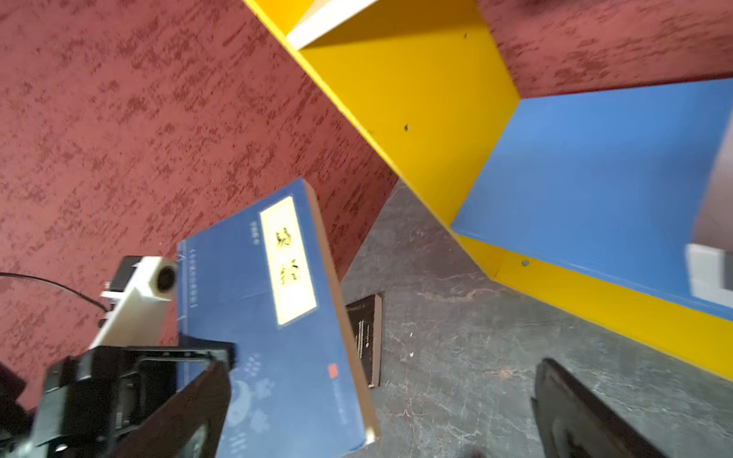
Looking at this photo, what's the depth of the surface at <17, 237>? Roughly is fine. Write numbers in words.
forty-four centimetres
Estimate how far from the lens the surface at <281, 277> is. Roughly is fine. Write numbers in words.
twenty-four centimetres
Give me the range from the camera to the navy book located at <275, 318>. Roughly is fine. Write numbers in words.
twenty-three centimetres
